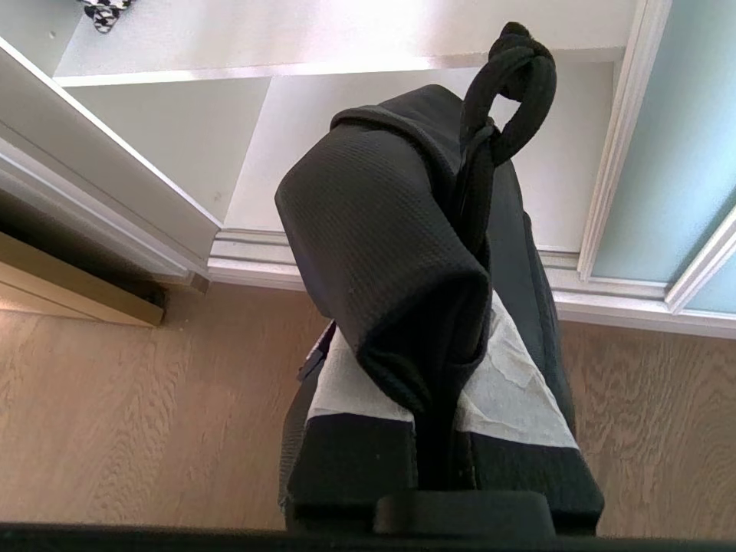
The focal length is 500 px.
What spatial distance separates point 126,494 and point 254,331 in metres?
0.430

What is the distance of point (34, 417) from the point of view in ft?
3.824

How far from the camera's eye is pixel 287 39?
23.81 inches

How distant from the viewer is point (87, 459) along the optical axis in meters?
1.087

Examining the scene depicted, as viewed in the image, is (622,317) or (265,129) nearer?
(622,317)

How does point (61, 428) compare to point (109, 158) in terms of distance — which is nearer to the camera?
point (109, 158)

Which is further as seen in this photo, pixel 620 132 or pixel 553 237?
pixel 553 237

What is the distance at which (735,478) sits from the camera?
2.603ft

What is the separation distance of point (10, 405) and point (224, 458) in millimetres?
616

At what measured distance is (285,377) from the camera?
1.032 m

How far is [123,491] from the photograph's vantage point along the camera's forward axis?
1038 millimetres

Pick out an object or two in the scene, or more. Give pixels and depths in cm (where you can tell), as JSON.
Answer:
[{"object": "bag", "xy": [383, 229]}, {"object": "sliding door", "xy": [683, 138], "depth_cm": 50.0}]

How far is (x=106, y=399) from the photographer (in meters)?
1.130

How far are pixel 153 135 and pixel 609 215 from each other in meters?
0.775

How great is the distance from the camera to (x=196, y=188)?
1.026 metres

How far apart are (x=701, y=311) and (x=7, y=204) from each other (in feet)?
3.938

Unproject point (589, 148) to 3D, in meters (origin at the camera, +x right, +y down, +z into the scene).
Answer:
(0.435, -0.250, 0.962)

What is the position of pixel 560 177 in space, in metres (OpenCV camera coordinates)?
(0.375, -0.191, 0.959)
